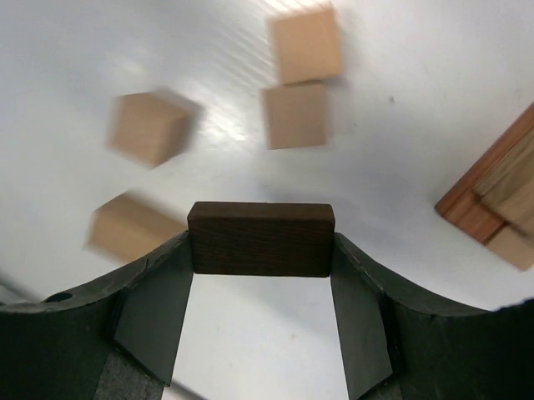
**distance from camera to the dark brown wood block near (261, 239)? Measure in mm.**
Somewhere near 132 millimeters.

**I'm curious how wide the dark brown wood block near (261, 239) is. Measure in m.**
About 0.031 meters across.

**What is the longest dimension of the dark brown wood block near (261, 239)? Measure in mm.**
Roughly 60 millimeters at its longest.

